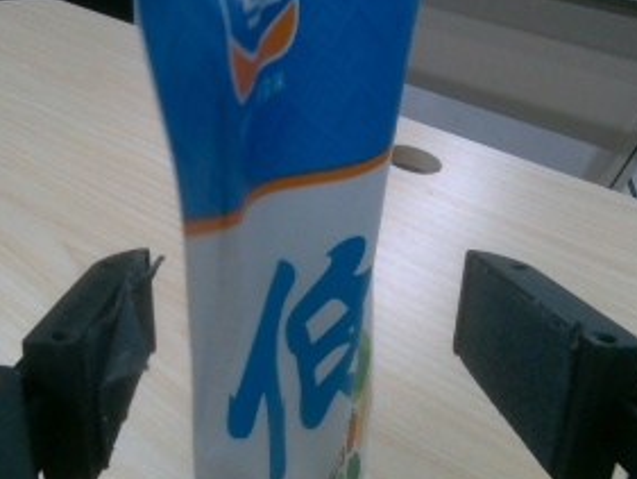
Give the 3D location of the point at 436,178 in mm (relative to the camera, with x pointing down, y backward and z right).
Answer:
(-47, -398, 90)

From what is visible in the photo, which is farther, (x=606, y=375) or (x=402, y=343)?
(x=402, y=343)

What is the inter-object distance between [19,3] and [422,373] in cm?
61.6

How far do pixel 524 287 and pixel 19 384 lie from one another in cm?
8.0

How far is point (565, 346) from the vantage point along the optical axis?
76 mm

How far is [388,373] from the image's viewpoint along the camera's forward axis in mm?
234

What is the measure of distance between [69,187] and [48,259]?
0.071m

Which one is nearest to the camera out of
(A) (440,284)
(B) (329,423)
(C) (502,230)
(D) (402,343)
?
(B) (329,423)

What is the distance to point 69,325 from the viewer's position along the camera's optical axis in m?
0.067

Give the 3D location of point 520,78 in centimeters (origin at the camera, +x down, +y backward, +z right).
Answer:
(-31.7, -102.9, 39.3)

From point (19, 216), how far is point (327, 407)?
0.251 meters

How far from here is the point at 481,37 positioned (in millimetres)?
1040

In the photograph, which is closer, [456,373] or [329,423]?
[329,423]

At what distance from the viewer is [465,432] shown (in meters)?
0.218

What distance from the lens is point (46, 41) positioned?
1.560 ft

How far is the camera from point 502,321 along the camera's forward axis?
92 mm

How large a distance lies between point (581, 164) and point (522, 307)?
1072 millimetres

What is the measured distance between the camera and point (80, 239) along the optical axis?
0.259 m

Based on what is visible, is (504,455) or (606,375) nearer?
(606,375)

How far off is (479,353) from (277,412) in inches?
1.63

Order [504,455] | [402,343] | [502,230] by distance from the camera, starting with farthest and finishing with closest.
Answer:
[502,230] → [402,343] → [504,455]

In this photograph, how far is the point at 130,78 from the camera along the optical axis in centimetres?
44.2

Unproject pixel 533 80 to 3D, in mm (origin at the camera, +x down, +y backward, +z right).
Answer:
(-309, -1017, 414)
